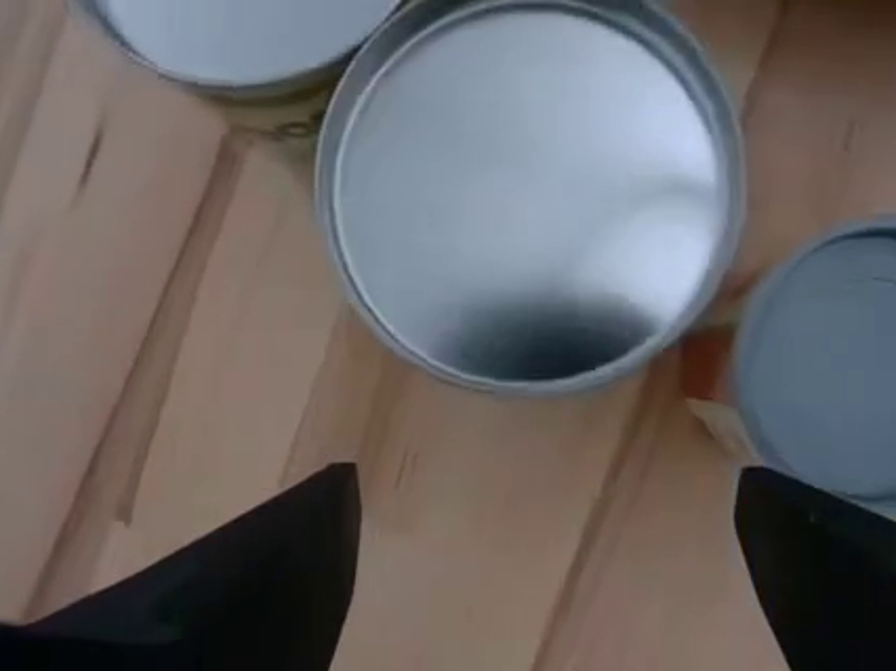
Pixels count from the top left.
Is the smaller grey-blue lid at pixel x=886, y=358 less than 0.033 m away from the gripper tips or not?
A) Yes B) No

B

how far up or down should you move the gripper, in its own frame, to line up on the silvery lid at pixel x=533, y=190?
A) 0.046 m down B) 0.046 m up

B

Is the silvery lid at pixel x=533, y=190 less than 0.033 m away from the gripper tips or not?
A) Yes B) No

B

